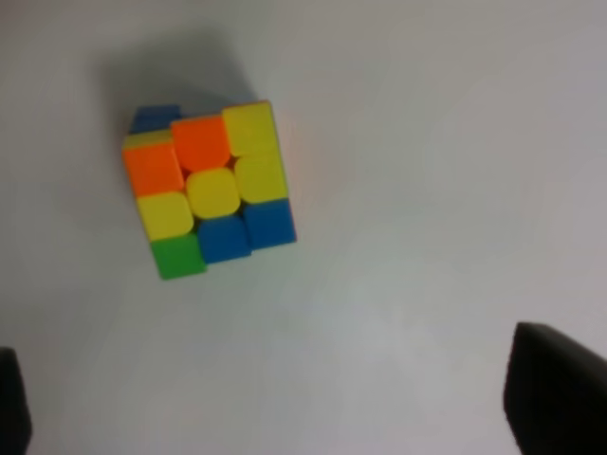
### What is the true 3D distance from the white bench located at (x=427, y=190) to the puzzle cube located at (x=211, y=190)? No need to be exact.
About 12 centimeters.

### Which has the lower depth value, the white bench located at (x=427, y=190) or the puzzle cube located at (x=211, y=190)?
The puzzle cube.

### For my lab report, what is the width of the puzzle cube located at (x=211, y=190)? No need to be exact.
About 5 centimeters.

